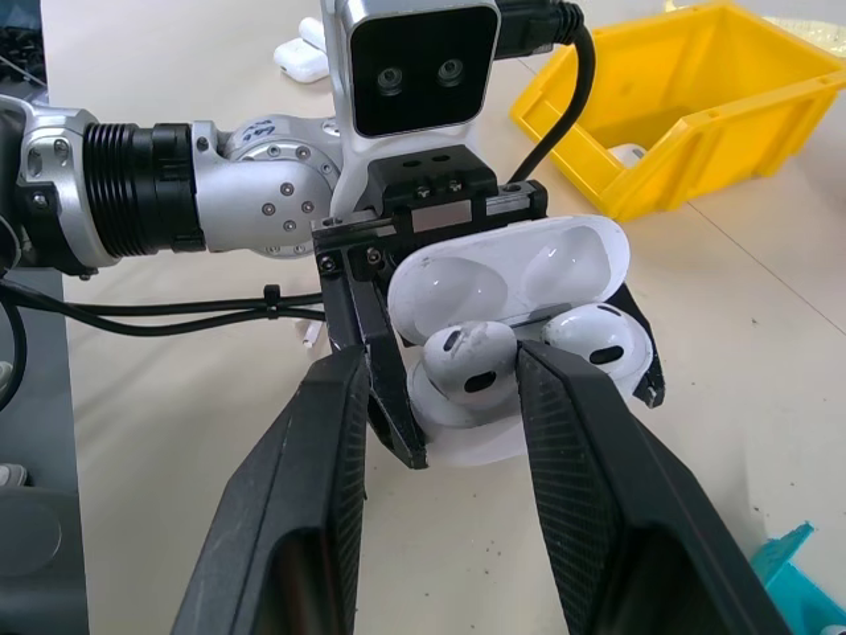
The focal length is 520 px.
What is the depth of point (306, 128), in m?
0.223
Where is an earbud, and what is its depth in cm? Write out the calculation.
Position in the image: (471, 356)
Edge pixels: (469, 323), (469, 406)
Size in the image = 406 - 323 = 83 px
True size ≈ 1.8 cm
Depth = focal length * true size / size in the image = 520 * 1.8 / 83 = 11.3 cm
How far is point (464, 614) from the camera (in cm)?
21.9
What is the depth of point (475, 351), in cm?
10.5
